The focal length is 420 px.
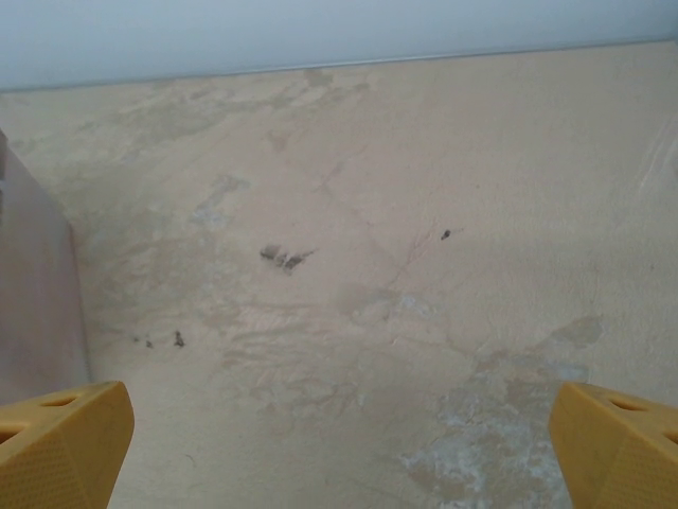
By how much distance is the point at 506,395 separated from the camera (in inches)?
7.12

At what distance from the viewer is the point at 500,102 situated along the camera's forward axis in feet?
1.16

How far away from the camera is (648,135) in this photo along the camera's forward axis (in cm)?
29.7

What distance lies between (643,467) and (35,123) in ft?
1.79

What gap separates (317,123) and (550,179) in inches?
7.62

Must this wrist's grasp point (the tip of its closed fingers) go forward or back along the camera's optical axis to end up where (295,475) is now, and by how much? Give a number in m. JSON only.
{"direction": "forward", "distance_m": 0.075}

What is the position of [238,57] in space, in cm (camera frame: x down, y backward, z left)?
(-22.1, -46.6, 11.6)

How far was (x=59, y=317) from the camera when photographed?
0.700ft

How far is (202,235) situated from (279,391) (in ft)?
0.42

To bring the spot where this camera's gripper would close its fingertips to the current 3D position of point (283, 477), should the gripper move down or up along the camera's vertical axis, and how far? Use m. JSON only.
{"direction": "down", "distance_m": 0.056}

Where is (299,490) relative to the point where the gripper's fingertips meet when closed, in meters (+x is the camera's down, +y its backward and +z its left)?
(0.059, -0.070, 0.018)

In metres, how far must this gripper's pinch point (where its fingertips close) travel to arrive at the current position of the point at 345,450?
0.09

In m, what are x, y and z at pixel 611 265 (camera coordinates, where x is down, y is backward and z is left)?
(0.007, -0.222, -0.146)

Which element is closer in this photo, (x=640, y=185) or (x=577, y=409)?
(x=577, y=409)

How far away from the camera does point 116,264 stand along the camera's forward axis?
0.27 meters

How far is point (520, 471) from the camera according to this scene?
6.28 inches

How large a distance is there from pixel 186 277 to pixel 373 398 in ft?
0.45

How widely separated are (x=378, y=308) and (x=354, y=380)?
0.04m

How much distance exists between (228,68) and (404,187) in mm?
305

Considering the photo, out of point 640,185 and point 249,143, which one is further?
point 249,143

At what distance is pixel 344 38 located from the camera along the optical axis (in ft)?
1.46

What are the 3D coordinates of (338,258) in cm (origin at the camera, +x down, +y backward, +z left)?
(0.3, -24.9, 0.1)

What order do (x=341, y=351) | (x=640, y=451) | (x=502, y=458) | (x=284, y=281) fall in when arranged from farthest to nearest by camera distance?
(x=284, y=281)
(x=341, y=351)
(x=502, y=458)
(x=640, y=451)

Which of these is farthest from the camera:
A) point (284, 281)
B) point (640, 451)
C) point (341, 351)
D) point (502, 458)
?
point (284, 281)

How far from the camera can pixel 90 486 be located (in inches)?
3.21

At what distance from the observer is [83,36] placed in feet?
1.55

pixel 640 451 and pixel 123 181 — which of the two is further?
pixel 123 181
